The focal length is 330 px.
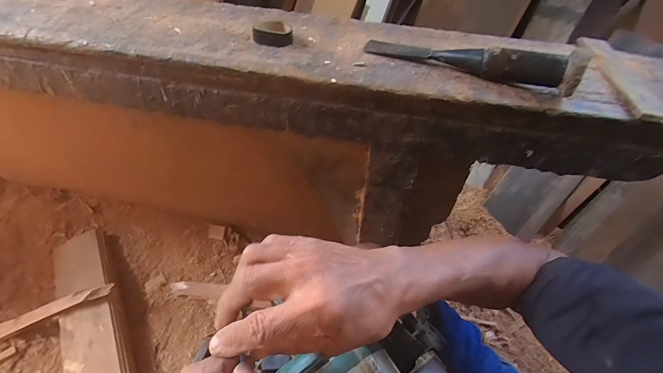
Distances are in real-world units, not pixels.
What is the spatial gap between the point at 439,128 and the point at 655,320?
0.258 meters

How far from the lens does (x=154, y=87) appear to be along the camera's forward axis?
1.385 feet

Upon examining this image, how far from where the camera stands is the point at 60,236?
0.891 m

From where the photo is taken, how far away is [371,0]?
0.820m

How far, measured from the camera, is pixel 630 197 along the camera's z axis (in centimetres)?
75.0

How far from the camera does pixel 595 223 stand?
2.660 ft

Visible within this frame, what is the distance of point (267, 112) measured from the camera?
425 millimetres

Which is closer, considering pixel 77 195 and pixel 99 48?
pixel 99 48

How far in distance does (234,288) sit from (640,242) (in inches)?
38.22

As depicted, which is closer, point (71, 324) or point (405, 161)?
point (405, 161)

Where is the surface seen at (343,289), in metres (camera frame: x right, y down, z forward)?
(0.009, 0.073, 0.235)

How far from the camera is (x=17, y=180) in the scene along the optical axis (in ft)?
3.151

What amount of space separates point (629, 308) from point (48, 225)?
1.191 meters

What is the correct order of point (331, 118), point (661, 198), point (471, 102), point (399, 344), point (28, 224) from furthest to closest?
point (28, 224), point (661, 198), point (399, 344), point (331, 118), point (471, 102)

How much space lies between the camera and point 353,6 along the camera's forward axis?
32.26 inches

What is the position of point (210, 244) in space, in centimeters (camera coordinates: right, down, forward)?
(-32.6, 15.8, 90.1)

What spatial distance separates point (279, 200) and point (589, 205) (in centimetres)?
73.7

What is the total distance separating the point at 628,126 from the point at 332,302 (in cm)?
39.6

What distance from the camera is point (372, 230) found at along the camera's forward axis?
55.3 centimetres

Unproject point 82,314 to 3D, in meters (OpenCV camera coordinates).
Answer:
(-0.553, 0.284, 0.741)

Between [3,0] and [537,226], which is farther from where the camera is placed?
[537,226]

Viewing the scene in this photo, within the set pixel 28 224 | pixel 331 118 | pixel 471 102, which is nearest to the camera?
pixel 471 102

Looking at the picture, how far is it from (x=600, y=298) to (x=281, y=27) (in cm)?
44.9
